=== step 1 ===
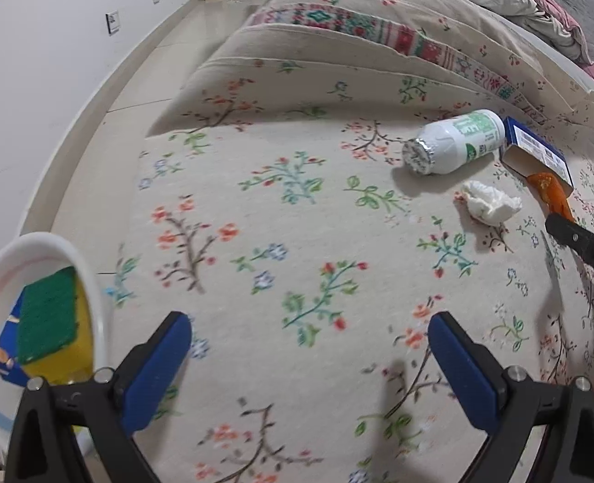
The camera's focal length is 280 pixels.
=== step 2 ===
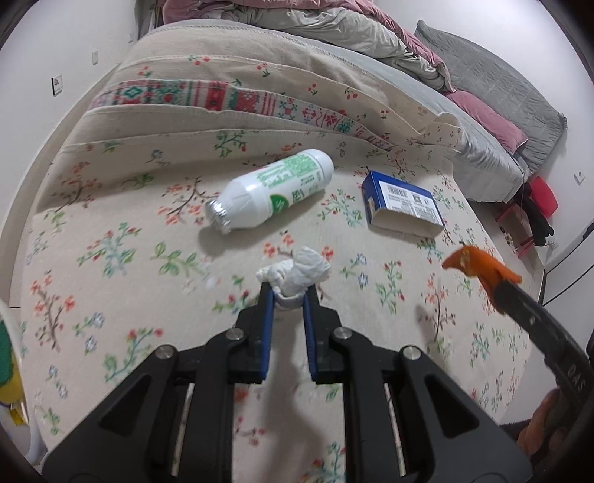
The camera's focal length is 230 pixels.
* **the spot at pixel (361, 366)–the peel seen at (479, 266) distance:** 128 mm
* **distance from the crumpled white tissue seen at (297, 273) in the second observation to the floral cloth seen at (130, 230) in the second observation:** 130 mm
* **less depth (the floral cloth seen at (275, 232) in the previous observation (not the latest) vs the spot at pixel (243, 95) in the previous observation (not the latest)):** the floral cloth seen at (275, 232) in the previous observation (not the latest)
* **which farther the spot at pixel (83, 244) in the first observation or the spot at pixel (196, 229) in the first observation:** the spot at pixel (83, 244) in the first observation
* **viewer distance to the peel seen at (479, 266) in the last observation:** 118 mm
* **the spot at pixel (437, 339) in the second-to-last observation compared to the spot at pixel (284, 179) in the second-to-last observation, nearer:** the spot at pixel (437, 339) in the second-to-last observation
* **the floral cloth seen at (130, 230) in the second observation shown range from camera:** 144 mm
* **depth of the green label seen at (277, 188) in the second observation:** 159 mm
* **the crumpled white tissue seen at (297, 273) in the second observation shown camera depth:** 109 mm
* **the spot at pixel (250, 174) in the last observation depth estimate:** 158 mm
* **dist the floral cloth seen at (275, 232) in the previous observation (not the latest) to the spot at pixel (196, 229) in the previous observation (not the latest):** 45 mm
